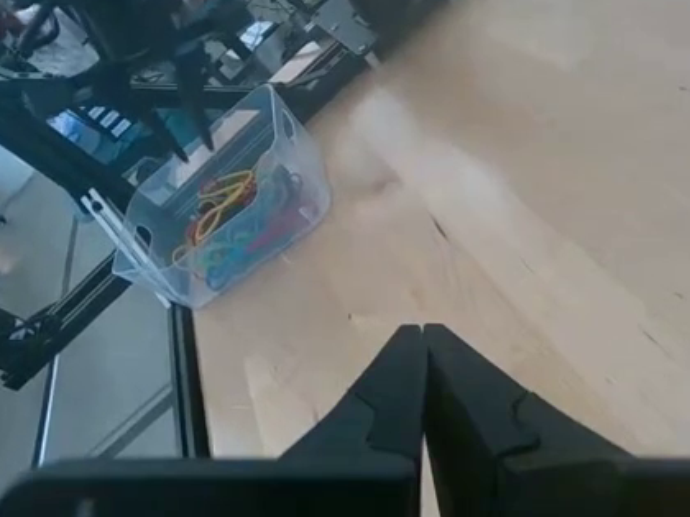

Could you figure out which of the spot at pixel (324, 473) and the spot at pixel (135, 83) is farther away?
spot at pixel (135, 83)
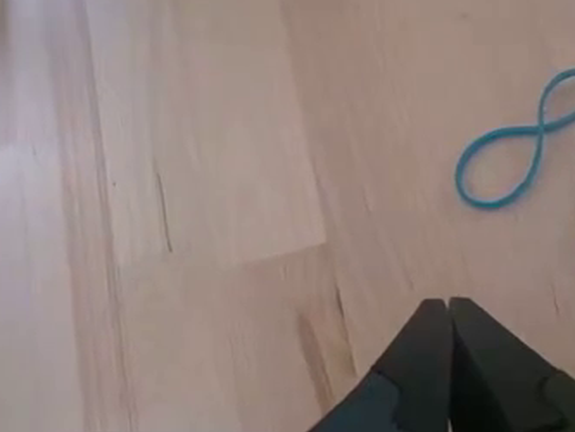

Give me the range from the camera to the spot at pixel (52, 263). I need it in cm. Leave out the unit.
26.6
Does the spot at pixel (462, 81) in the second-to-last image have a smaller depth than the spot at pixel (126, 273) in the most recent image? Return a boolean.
False
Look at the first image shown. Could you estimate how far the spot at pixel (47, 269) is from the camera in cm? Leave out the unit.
354.4
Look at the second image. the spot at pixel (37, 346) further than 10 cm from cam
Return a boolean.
True
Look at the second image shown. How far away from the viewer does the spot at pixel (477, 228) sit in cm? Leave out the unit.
18.6
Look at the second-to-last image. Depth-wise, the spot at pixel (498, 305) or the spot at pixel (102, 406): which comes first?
spot at pixel (498, 305)
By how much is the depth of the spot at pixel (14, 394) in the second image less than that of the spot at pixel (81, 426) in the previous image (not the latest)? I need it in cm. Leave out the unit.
195.6
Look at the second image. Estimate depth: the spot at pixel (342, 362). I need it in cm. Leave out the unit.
19.8
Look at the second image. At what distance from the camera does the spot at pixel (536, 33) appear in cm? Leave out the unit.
19.1
